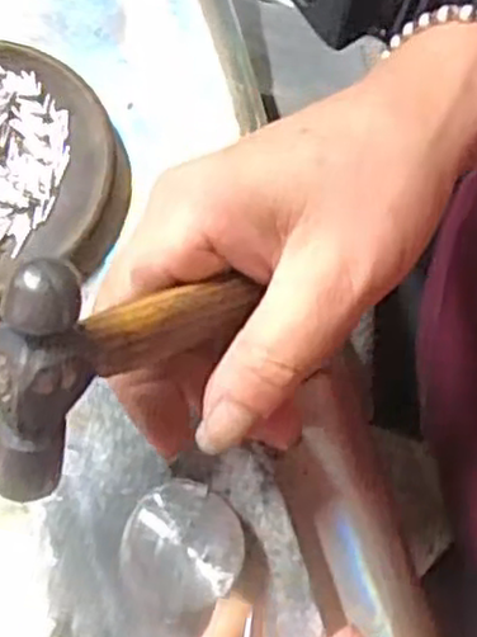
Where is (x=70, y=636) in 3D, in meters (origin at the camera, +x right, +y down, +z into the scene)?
(-0.050, 0.093, 0.265)

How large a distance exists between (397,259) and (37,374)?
0.324ft

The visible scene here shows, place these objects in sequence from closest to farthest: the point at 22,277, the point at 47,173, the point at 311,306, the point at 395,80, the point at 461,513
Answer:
the point at 22,277 < the point at 311,306 < the point at 395,80 < the point at 47,173 < the point at 461,513

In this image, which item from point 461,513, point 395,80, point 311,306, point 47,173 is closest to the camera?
point 311,306

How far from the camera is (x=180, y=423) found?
0.244 metres

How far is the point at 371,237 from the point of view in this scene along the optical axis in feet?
0.751

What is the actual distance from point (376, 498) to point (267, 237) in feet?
0.440

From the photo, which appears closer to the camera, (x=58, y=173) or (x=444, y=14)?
(x=444, y=14)

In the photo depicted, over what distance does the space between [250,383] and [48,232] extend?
0.426ft

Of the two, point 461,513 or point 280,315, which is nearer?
point 280,315

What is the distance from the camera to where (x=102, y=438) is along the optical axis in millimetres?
280

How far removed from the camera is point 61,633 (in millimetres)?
266

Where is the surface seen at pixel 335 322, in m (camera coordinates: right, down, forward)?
(0.025, 0.001, 0.231)

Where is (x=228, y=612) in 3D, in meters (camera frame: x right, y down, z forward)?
(-0.003, 0.070, 0.219)

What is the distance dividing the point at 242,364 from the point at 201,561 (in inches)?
2.33

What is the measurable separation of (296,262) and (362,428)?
0.119m

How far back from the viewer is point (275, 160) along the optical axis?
0.232 metres

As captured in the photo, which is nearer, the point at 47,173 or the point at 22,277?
the point at 22,277

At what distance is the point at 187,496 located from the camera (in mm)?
259

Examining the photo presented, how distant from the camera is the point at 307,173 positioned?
0.752ft

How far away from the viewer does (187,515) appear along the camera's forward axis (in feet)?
0.845

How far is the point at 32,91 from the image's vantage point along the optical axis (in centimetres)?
34.1
